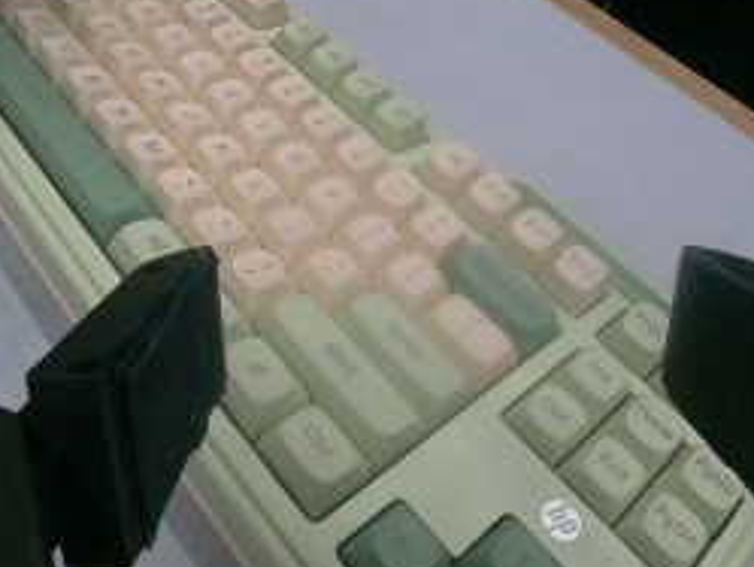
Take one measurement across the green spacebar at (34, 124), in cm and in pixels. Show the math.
Physical size ≈ 1.7 cm
Opposite edges: (18, 137), (64, 102)
Size in pixels = √((64 - 18)² + (137 - 102)²) = 58 px
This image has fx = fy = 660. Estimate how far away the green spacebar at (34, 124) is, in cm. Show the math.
Depth = focal length × physical size / size in pixels = 660 × 1.7 / 58 = 19.3 cm
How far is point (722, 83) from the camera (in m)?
1.675
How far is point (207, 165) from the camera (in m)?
0.204
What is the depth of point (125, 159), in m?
0.198
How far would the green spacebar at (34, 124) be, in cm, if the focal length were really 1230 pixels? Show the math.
Depth = focal length × physical size / size in pixels = 1230 × 1.7 / 58 = 36.1 cm
